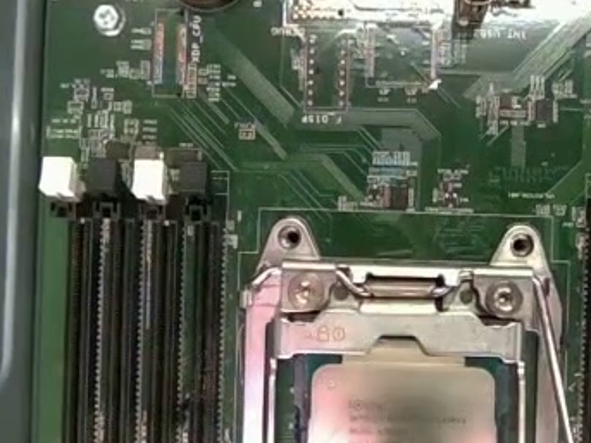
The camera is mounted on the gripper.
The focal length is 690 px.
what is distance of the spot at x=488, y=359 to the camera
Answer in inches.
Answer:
The depth is 6.1 in.
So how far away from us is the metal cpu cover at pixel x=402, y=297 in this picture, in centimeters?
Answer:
The metal cpu cover at pixel x=402, y=297 sits about 15.8 cm away.
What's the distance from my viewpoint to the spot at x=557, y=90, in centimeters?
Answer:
The depth is 15.9 cm.
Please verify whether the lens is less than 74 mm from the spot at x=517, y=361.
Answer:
Nope.
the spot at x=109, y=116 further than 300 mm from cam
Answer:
Nope.
